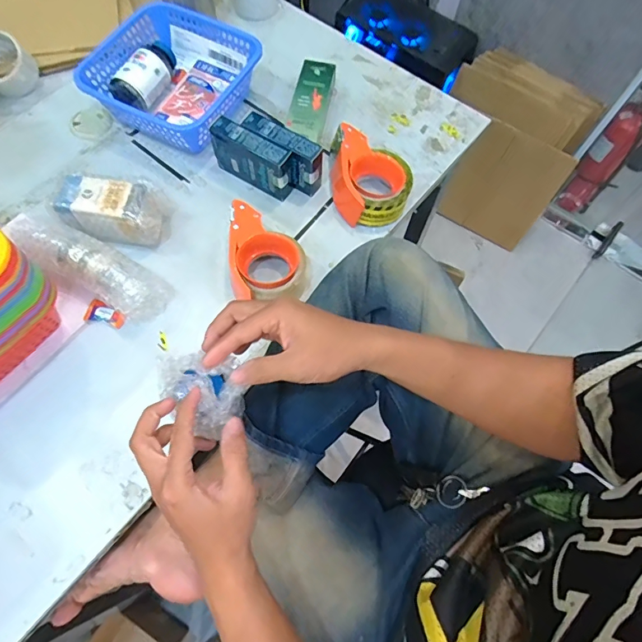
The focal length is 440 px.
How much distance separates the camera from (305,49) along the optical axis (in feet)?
2.649

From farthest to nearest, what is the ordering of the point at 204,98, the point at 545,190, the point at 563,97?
the point at 545,190
the point at 563,97
the point at 204,98

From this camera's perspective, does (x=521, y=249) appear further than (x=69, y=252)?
Yes

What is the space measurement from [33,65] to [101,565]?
786 millimetres

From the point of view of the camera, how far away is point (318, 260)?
0.634 metres

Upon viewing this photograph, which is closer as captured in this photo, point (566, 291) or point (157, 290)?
point (157, 290)

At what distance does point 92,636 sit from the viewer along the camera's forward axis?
1.034m

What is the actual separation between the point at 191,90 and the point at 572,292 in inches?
56.11

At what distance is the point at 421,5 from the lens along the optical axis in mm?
1337

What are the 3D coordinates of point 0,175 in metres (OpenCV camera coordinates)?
(-0.501, -0.228, 0.682)

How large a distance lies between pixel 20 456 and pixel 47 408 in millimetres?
61

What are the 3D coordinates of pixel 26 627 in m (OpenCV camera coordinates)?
(-0.306, 0.318, 0.453)

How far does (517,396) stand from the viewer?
40.9 centimetres

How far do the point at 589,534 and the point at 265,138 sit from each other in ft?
1.885

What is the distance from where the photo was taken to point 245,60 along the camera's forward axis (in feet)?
2.354

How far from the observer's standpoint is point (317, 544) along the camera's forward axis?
0.494 meters

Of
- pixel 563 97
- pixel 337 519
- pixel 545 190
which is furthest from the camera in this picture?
pixel 545 190

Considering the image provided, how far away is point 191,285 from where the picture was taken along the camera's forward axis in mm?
610

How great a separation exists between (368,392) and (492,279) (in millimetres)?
1152

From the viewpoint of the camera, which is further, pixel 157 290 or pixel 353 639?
pixel 157 290

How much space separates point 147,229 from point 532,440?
1.737ft

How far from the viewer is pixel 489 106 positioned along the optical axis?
131.7cm

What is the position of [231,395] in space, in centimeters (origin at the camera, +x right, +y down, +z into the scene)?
(-7.9, 6.6, 38.8)
